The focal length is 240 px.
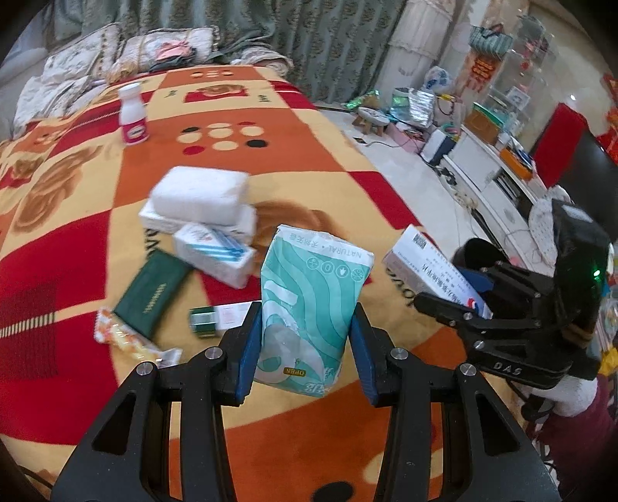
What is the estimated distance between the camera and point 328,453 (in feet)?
0.446

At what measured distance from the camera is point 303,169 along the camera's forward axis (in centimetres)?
33.0

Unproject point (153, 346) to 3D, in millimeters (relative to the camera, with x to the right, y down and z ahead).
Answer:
(-119, 73, 147)

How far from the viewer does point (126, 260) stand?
0.191 meters

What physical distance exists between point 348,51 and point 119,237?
7.625 feet

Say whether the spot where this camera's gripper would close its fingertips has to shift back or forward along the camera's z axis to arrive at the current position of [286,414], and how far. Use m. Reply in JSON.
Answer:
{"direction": "forward", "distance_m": 0.021}

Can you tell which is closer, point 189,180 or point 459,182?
point 189,180

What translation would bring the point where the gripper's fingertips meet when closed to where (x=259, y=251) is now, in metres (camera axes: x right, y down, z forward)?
(-0.046, -0.036, 0.103)

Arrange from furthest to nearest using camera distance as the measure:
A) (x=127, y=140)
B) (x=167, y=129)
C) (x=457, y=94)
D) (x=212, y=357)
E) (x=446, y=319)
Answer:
(x=457, y=94), (x=167, y=129), (x=127, y=140), (x=446, y=319), (x=212, y=357)

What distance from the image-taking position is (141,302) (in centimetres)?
16.3

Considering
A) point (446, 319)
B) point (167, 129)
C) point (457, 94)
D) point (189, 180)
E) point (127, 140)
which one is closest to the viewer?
point (446, 319)

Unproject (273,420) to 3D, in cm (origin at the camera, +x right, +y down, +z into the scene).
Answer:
(-2.4, 12.7, 14.7)

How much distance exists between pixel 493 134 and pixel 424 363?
1.824 m

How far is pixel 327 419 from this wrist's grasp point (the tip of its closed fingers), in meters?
0.101

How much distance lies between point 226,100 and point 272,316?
536 millimetres

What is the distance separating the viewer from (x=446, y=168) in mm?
1542

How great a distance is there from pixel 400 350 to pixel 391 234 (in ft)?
0.765

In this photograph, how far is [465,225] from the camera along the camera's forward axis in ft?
4.230

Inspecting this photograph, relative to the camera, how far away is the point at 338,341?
0.110 meters

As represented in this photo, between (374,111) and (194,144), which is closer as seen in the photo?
(194,144)

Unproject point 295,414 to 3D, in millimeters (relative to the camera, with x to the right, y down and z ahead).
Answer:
(-8, 124, 153)

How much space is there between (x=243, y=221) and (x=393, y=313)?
0.570ft

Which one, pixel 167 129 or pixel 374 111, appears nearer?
pixel 167 129

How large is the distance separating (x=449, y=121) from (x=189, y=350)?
2216 mm

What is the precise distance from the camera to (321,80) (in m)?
1.744

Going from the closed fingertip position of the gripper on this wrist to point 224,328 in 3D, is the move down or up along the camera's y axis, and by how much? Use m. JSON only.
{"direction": "down", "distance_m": 0.020}

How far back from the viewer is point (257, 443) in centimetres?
13.2
